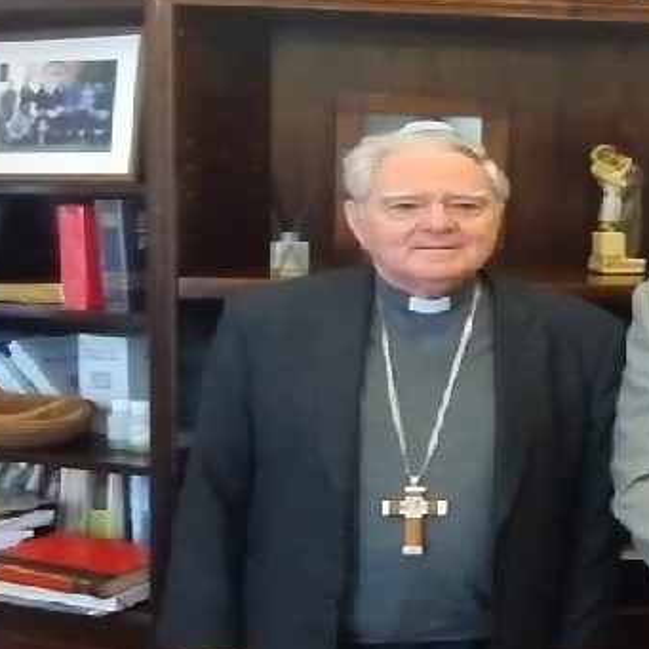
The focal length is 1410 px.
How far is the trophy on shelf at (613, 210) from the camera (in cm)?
259.6
